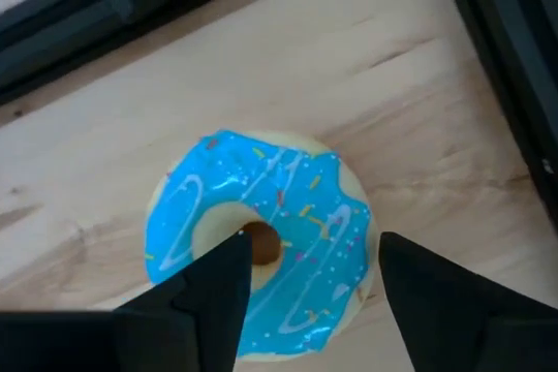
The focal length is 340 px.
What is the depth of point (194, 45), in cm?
14.3
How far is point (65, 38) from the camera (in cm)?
13.5
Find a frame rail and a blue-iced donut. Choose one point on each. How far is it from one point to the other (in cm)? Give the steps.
Frame rail: pixel (533, 114), depth ≈ 11.9 cm
Blue-iced donut: pixel (259, 238), depth ≈ 11.8 cm
Gap in the image plane ≈ 10.6 cm
Depth gap = 11.9 - 11.8 = 0.1 cm
Distance = sqrt(gap in the image plane^2 + depth gap^2) = sqrt(10.6^2 + 0.1^2) = 10.6 cm
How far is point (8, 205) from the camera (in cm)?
15.2
